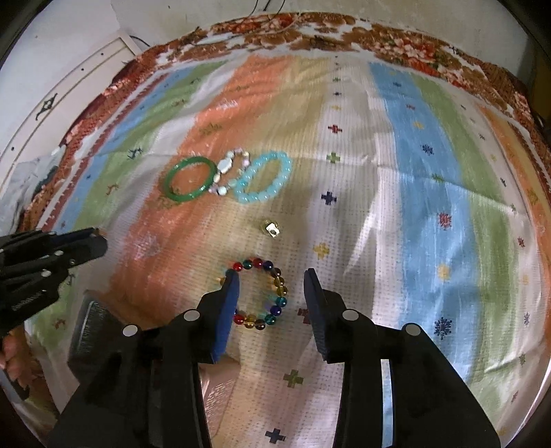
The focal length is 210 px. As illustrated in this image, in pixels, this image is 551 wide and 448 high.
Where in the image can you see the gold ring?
(271,228)

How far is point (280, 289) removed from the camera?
0.585 feet

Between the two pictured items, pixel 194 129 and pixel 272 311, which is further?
pixel 194 129

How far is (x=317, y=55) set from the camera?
407mm

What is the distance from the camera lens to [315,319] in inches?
3.47

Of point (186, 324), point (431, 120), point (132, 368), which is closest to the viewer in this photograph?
point (132, 368)

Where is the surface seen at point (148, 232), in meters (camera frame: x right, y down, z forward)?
(-0.153, 0.008, 0.224)

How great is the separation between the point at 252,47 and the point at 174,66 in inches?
11.14

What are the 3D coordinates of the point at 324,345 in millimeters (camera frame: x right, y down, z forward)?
(19, 45, 69)

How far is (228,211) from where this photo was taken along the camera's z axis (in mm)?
223

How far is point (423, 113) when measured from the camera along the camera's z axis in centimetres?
27.1

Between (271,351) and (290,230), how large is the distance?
4.48 inches

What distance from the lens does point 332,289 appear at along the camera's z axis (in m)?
0.173

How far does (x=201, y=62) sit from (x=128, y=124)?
12.50 inches

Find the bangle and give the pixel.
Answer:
(190, 177)

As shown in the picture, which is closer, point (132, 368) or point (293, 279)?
point (132, 368)

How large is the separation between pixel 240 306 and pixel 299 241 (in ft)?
0.266

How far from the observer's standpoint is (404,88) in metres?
0.318

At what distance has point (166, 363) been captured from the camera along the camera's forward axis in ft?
0.165

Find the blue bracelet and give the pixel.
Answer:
(263, 176)
